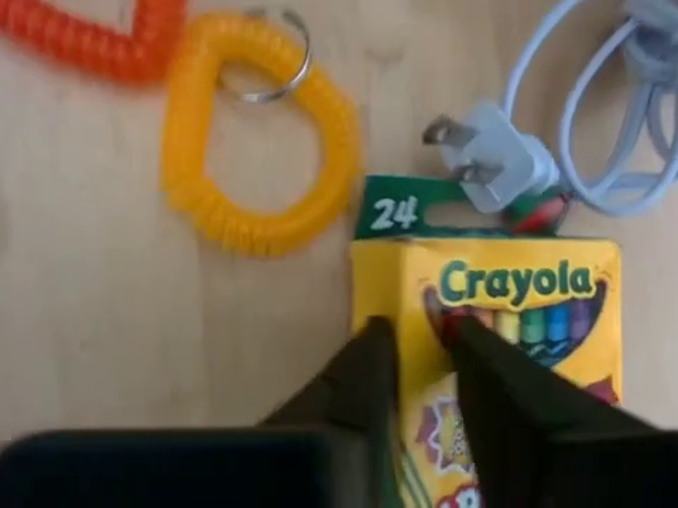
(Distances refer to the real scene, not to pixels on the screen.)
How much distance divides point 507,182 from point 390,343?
5.0 cm

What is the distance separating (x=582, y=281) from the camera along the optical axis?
0.342 feet

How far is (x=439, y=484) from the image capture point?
0.10m

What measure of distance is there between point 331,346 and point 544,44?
0.10m

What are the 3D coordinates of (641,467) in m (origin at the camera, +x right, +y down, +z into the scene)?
(0.026, 0.019, 0.037)

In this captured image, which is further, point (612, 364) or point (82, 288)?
point (612, 364)

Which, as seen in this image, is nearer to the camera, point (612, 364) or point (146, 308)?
point (146, 308)

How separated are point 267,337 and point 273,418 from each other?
31 millimetres

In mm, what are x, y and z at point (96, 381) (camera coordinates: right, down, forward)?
(-42, 23, 83)

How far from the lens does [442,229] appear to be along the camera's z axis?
0.11m

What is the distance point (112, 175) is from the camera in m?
0.09

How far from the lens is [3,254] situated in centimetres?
7.9

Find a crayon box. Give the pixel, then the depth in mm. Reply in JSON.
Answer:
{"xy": [565, 330], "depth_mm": 103}

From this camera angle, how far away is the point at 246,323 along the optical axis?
0.287 feet

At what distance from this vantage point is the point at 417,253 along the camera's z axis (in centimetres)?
9.1

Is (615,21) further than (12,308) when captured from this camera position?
Yes

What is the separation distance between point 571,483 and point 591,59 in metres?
0.12

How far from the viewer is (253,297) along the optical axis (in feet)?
0.29
